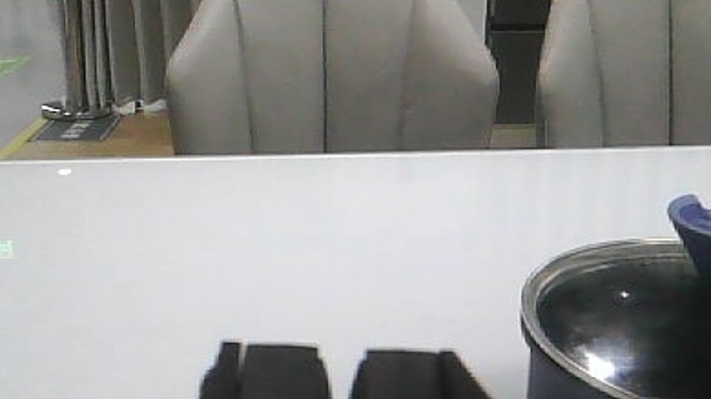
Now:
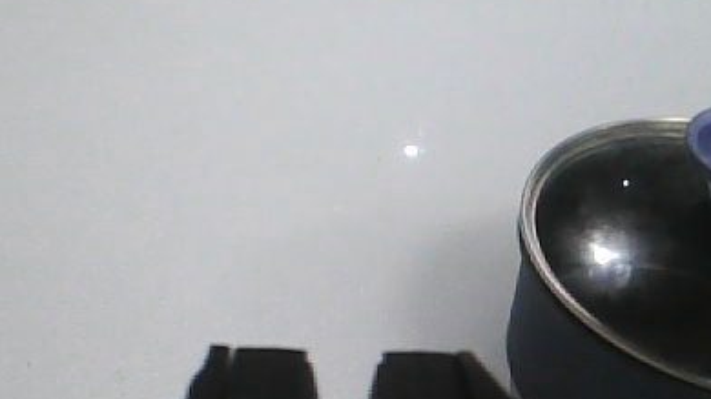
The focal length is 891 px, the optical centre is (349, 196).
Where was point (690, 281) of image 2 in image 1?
[694, 344]
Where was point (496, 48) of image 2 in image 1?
[490, 238]
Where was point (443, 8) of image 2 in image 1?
[437, 210]
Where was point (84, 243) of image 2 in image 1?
out of view
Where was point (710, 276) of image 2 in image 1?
out of view
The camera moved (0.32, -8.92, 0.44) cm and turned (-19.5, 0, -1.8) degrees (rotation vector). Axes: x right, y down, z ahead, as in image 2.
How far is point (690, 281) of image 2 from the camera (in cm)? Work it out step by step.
Same point in image 1: (694, 344)
Lens distortion: small
Without the rotation = (694, 344) rotated by (19.5, 0, 1.8) degrees = (694, 49)
Parallax in y = 49 - 281 = -232 px
Pixels from centre = 49 - 196 = -147 px
Depth = (focal length * move down - pixels from centre * move ahead) / parallax = (891 * (-8.92) - (-147) * 0.44) / (-232) = (-7947.72 - (-64.68)) / (-232) = -7883.04 / (-232) = 34.0 cm
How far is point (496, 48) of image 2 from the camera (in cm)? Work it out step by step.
Same point in image 1: (490, 238)
Lens distortion: small
Without the rotation = (490, 238) rotated by (19.5, 0, 1.8) degrees = (499, -68)
Parallax in y = -68 - 48 = -116 px
Pixels from centre = -68 - 196 = -264 px
Depth = (focal length * move down - pixels from centre * move ahead) / parallax = (891 * (-8.92) - (-264) * 0.44) / (-116) = (-7947.72 - (-116.16)) / (-116) = -7831.56 / (-116) = 67.5 cm
